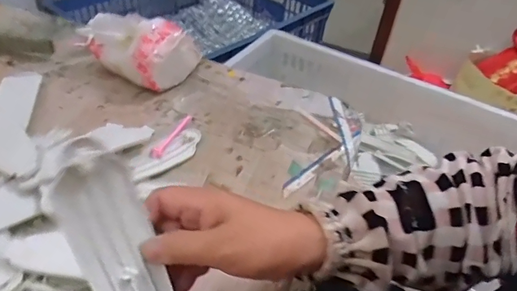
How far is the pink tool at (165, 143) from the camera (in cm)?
51.9
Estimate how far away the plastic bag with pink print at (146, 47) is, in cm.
60.2
